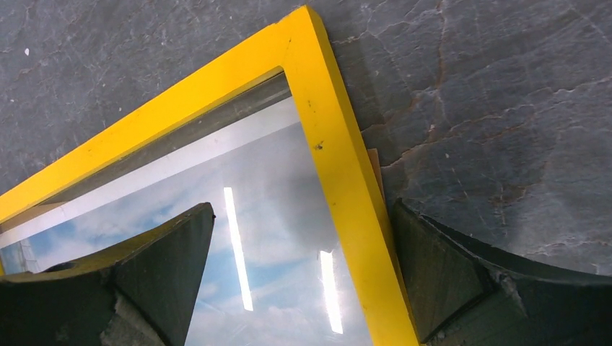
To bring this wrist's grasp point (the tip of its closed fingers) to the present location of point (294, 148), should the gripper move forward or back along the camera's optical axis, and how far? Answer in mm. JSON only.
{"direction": "forward", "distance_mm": 24}

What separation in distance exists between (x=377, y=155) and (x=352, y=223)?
36mm

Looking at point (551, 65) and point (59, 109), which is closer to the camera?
point (551, 65)

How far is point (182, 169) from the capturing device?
21.1 centimetres

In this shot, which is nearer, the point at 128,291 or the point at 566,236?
the point at 128,291

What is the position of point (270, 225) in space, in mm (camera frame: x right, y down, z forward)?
(-20, 31, 186)

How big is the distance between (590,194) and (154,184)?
24.3 centimetres

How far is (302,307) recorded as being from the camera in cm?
18.3

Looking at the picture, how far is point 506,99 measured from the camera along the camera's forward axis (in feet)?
0.424

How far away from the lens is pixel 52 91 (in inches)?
10.63

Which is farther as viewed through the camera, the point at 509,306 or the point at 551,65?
the point at 551,65

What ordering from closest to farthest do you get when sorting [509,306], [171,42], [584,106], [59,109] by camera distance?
[509,306]
[584,106]
[171,42]
[59,109]

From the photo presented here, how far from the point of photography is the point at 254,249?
19.3 centimetres

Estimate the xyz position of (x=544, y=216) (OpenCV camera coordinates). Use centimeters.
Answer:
(9.9, 1.8, 12.8)

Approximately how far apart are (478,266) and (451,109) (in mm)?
85

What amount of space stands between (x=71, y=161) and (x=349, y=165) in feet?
0.726

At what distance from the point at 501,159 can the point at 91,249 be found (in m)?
0.310

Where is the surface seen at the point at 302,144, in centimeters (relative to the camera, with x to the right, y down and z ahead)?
(-0.1, -1.6, 17.1)

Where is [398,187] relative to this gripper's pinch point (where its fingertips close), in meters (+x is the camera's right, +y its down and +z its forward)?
(0.047, -0.010, 0.003)

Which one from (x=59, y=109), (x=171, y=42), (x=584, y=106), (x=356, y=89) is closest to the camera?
(x=584, y=106)

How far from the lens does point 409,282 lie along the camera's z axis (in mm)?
123

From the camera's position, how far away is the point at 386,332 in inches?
5.73

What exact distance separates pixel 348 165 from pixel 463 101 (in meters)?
0.057

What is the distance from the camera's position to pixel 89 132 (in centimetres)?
25.1

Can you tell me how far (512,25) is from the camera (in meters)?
0.126

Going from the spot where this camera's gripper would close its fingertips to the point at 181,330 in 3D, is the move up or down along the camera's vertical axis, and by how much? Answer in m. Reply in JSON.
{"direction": "down", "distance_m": 0.039}

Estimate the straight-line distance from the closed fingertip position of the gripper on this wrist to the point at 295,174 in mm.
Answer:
31
